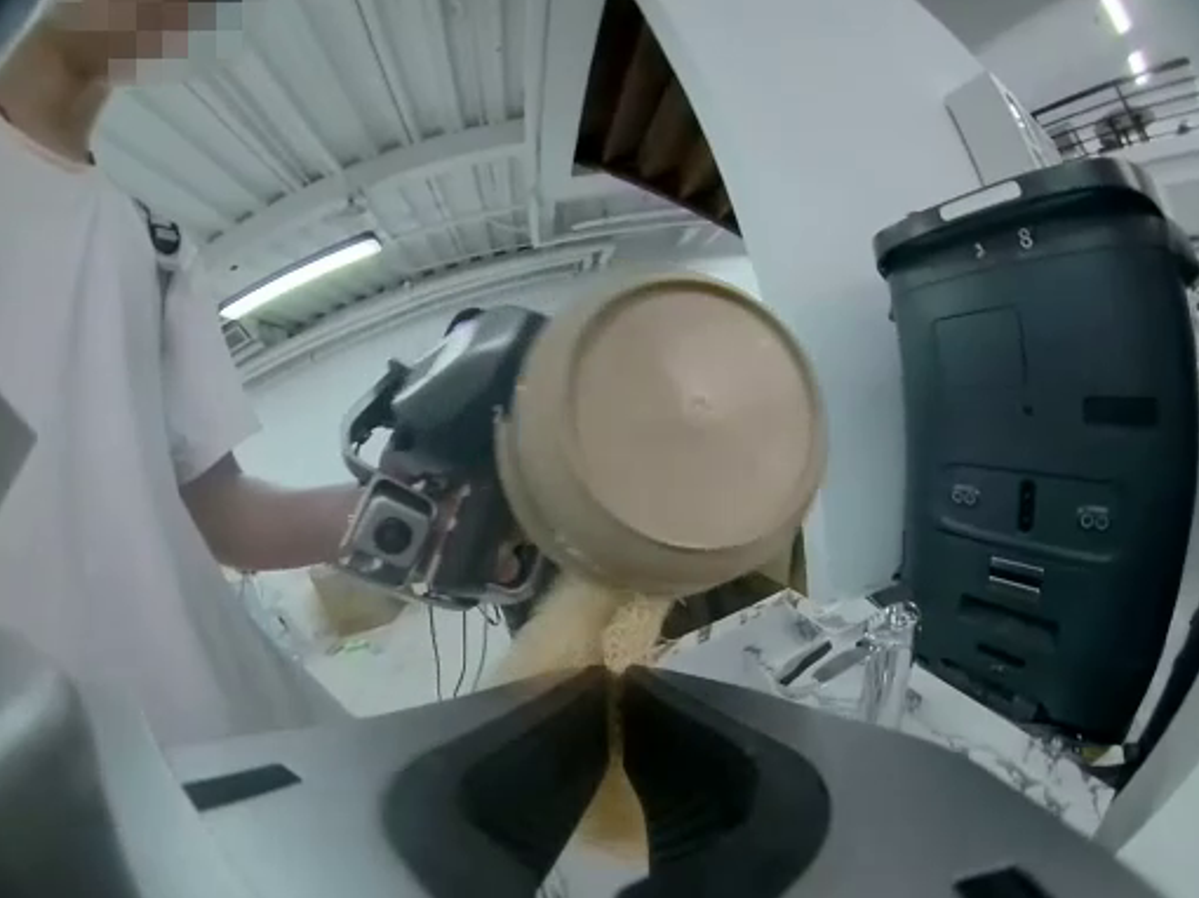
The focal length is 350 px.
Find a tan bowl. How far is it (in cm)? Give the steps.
Position in the image: (659, 445)
Edge pixels: (614, 292), (707, 585)
Span in the image = sqrt((707 - 614)**2 + (585 - 292)**2) = 307 px
True span ~ 7.2 cm
Depth = focal length * true span / span in the image = 350 * 7.2 / 307 = 8.2 cm
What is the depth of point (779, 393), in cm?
7.9
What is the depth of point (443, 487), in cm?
17.1
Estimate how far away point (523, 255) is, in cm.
263.5
